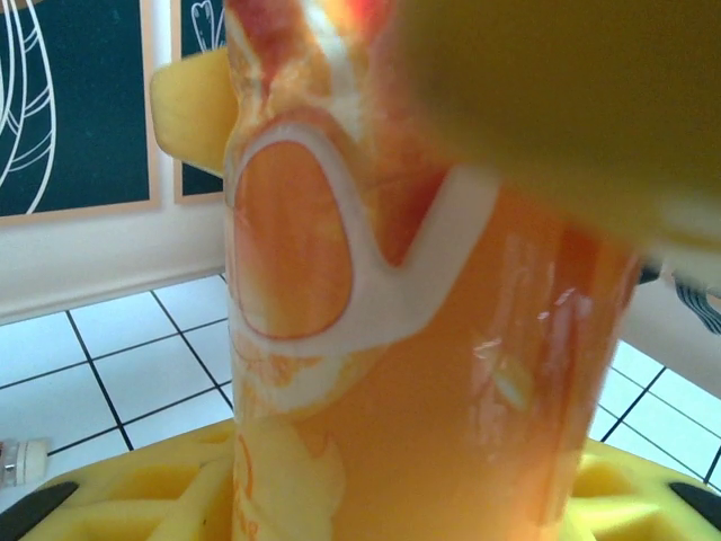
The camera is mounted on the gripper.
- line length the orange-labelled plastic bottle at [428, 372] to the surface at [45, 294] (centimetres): 64.0
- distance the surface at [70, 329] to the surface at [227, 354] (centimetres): 18.2
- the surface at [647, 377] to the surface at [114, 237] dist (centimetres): 77.5
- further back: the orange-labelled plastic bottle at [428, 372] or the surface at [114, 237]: surface at [114, 237]
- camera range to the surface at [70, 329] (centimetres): 51.4
